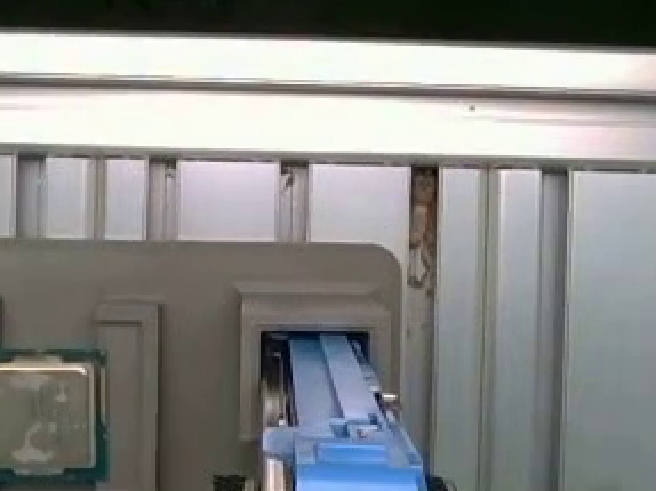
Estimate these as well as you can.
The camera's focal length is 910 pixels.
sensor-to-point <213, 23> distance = 1.090 meters.
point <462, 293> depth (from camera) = 0.282 meters.
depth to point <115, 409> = 0.258 meters.
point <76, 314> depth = 0.261 meters.
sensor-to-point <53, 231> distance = 0.269 meters.
